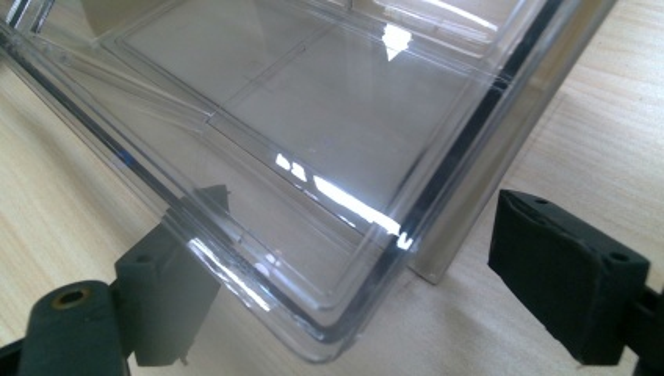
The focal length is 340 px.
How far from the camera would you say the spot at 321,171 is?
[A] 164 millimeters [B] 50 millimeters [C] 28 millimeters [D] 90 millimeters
A
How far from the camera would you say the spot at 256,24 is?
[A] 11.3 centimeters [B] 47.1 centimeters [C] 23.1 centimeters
C
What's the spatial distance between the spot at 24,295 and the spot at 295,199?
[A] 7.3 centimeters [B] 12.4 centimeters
B
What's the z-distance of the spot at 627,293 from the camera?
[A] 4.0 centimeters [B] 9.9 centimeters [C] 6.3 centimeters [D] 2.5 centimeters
C
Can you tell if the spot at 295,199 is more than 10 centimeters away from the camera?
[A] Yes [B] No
A
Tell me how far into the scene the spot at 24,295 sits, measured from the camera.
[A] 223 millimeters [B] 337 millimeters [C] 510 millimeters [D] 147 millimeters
D
